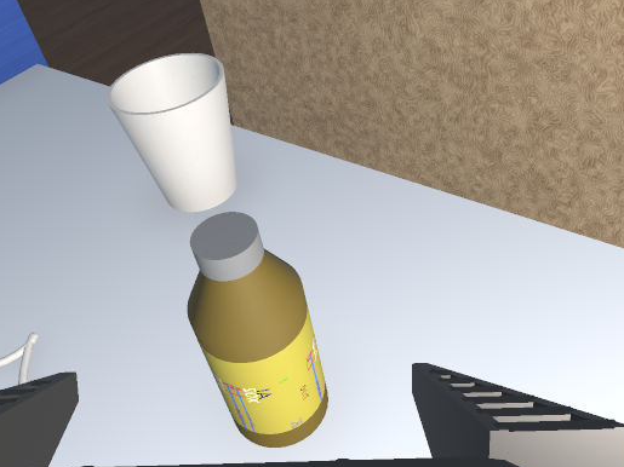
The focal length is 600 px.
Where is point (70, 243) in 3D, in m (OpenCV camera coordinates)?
(-0.195, 0.008, 0.482)

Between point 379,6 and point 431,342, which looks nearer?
point 431,342

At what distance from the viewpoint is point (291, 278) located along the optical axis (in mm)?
280

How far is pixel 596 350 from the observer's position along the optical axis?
1.131 feet

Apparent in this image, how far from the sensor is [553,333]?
357 mm

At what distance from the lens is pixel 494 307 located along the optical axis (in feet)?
1.233

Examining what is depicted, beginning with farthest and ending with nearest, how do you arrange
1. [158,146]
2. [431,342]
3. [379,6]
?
1. [379,6]
2. [158,146]
3. [431,342]

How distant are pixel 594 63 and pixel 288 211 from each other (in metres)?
0.393

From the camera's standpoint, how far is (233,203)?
1.603 ft

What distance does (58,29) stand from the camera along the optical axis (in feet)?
8.258

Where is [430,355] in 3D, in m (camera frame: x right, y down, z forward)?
(0.070, 0.072, 0.358)

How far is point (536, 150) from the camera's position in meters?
0.753

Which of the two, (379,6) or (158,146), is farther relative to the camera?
(379,6)

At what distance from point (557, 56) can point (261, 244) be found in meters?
0.531

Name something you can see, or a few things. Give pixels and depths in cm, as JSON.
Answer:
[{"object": "cup", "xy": [183, 132], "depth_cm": 42.6}, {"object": "bottle", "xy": [256, 333], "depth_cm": 26.5}]

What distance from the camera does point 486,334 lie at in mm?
363

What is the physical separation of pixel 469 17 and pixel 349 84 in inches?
8.70

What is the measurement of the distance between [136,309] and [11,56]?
1.560ft
